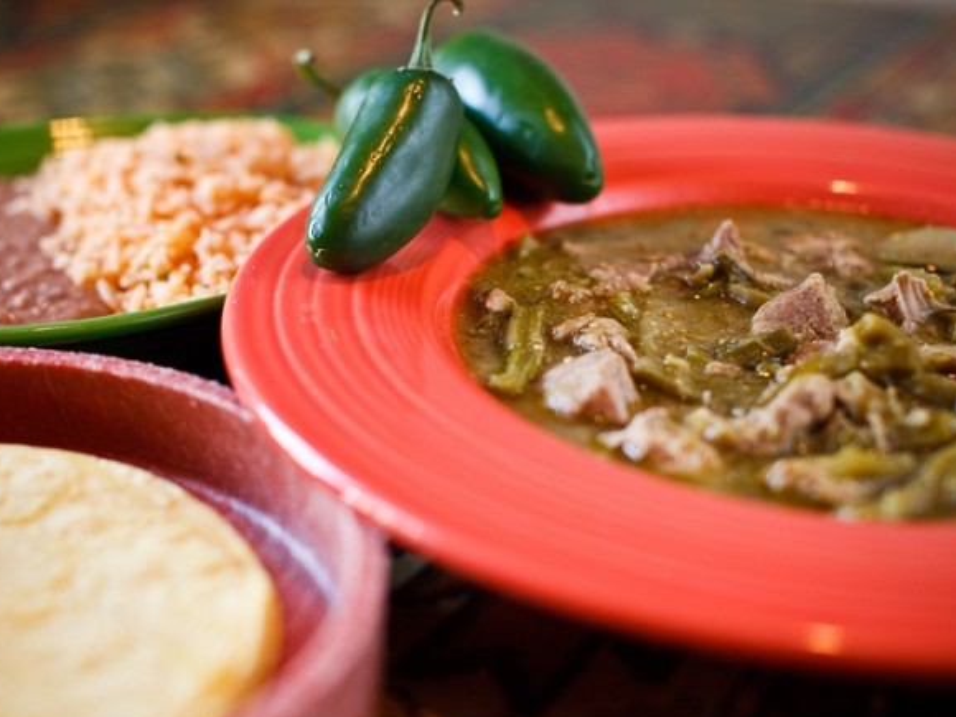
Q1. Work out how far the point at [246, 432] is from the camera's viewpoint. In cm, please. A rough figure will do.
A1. ~40cm

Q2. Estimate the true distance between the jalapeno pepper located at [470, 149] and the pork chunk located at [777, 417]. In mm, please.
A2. ~139mm

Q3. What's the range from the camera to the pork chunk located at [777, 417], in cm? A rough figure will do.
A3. ~41cm

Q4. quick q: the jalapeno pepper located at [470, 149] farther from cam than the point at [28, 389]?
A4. yes

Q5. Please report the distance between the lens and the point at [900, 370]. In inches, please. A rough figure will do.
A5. ~17in

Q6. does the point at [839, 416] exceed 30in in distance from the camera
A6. no

